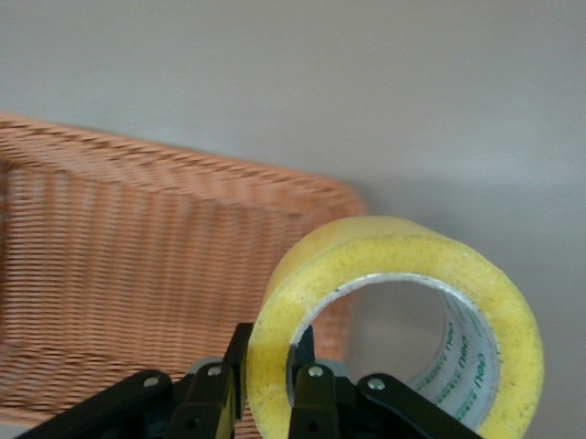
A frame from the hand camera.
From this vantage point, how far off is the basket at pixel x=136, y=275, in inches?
13.1
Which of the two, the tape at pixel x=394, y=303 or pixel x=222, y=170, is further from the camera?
tape at pixel x=394, y=303
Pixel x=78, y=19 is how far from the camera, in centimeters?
30.7
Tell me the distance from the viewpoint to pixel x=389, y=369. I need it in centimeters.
34.7
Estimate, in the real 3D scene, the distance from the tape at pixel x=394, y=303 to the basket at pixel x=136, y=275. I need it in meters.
0.246
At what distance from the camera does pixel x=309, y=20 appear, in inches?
12.2
